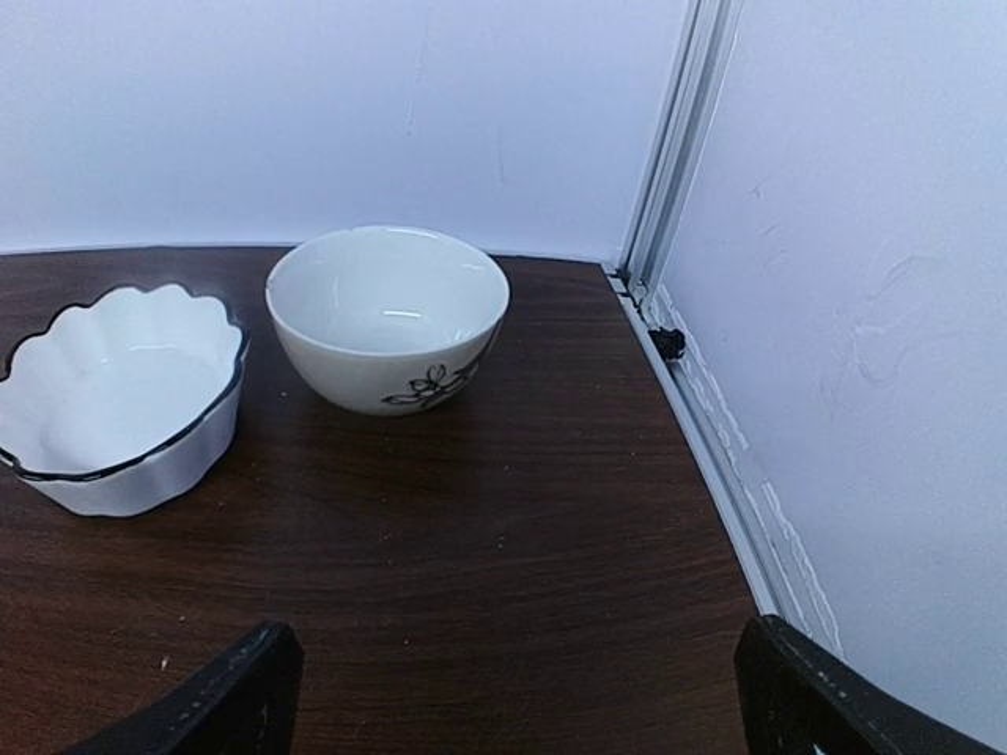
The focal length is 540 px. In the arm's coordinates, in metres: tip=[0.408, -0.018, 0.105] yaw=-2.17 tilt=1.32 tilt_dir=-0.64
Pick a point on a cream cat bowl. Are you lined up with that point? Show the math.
Cream cat bowl: at (386, 313)
Where the gripper would land, going straight down: (481, 752)
Offset right in the picture ≈ -0.063 m
Offset up in the picture ≈ 0.211 m
Picture right, in the arm's axes = (cos(yaw), sin(yaw)) = (cos(-2.17), sin(-2.17)) = (-0.564, -0.826)
Picture up, in the arm's axes = (-sin(yaw), cos(yaw)) = (0.826, -0.564)
Move = offset right × picture right + offset up × picture up = -0.063 × (-0.564, -0.826) + 0.211 × (0.826, -0.564) = (0.210, -0.067) m
Goal = tip + move = (0.408, -0.018) + (0.210, -0.067) = (0.618, -0.085) m
Length of the move = √(0.210² + (-0.067)²) = 0.220 m
Lined up (within 0.02 m)? 0.220 ≥ 0.02, so no
